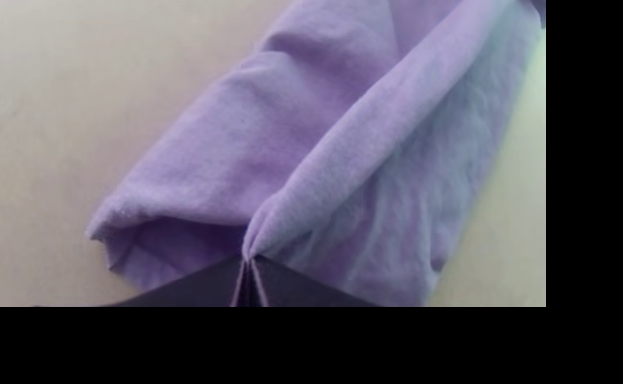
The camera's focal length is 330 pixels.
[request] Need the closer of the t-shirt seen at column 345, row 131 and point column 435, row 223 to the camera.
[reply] t-shirt seen at column 345, row 131
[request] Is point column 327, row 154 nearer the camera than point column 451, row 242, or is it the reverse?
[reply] point column 327, row 154
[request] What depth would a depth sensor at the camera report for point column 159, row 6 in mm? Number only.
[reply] 176
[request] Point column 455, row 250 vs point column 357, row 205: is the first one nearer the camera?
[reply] no
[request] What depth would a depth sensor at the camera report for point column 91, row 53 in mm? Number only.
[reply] 161
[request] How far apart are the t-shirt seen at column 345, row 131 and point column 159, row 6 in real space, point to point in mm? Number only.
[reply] 133
